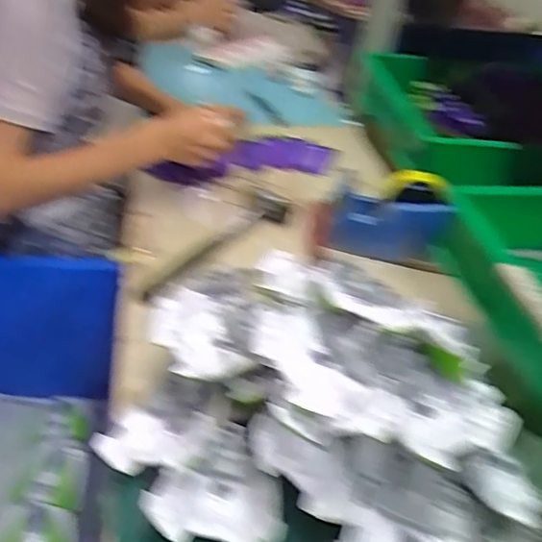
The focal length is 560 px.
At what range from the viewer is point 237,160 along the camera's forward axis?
0.94 m

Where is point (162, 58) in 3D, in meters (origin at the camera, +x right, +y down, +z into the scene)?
(-0.257, -0.507, 1.342)

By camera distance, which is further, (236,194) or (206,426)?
(236,194)

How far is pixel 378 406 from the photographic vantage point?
454mm

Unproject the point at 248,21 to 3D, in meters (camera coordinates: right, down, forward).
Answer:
(-0.057, -0.635, 1.435)

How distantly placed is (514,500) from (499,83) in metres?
0.72

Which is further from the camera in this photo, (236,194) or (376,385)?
(236,194)

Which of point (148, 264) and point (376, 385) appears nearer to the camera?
point (376, 385)

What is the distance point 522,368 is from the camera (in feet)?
1.71

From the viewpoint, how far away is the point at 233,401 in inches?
20.82

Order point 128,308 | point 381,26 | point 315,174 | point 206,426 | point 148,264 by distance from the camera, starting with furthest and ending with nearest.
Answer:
point 381,26, point 315,174, point 148,264, point 128,308, point 206,426

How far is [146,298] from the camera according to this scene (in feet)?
2.15

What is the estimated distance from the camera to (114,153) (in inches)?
28.78

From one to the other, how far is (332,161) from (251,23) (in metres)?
0.66

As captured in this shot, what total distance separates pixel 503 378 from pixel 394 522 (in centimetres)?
18.0

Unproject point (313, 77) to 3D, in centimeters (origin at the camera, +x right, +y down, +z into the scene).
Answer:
(9.5, -43.0, 125.1)

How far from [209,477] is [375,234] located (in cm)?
40.2

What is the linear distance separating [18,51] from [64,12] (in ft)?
0.26

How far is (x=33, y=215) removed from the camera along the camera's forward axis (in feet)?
2.68

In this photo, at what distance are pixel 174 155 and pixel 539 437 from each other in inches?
21.97

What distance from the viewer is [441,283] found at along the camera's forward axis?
2.450 ft

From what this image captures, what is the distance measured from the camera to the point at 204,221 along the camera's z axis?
2.622ft

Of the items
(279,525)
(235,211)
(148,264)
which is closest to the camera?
(279,525)
